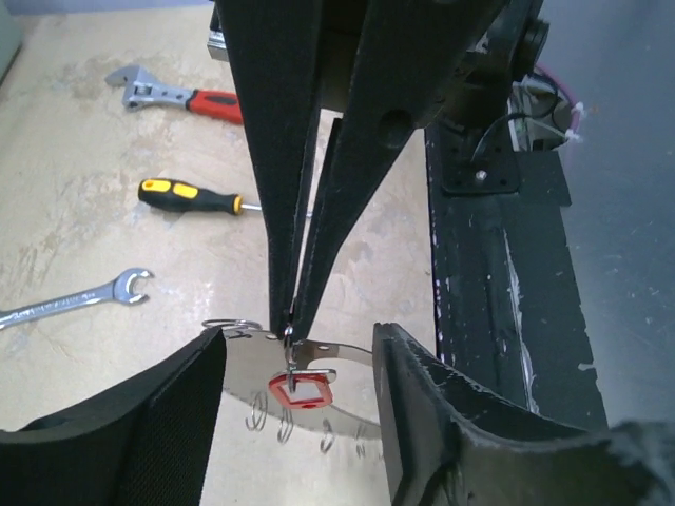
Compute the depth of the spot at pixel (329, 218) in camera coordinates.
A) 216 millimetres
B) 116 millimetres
B

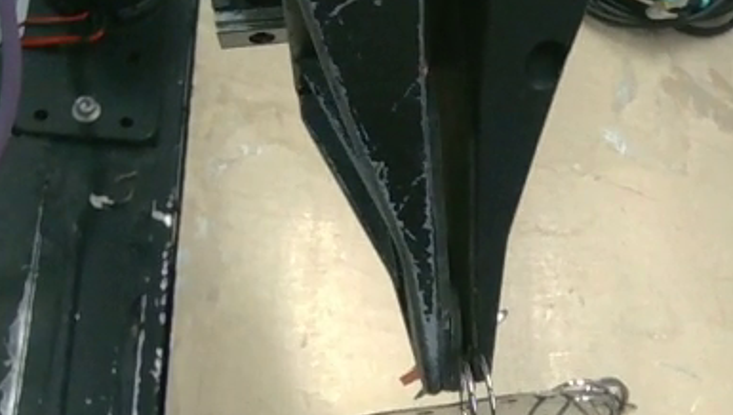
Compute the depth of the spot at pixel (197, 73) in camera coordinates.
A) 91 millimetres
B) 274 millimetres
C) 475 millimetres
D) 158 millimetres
C

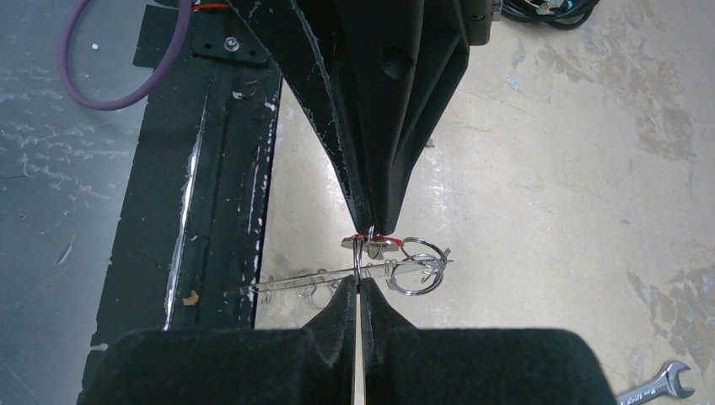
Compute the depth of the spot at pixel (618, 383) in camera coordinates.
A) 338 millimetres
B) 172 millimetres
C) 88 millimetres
A

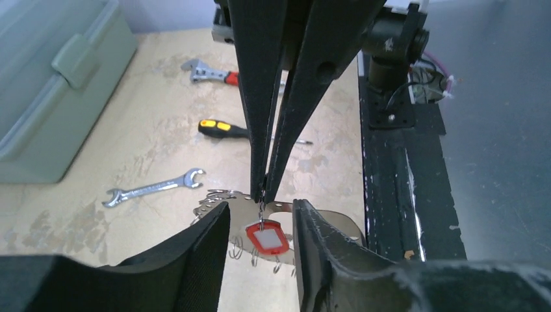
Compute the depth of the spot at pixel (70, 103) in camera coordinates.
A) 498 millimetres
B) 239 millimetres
A

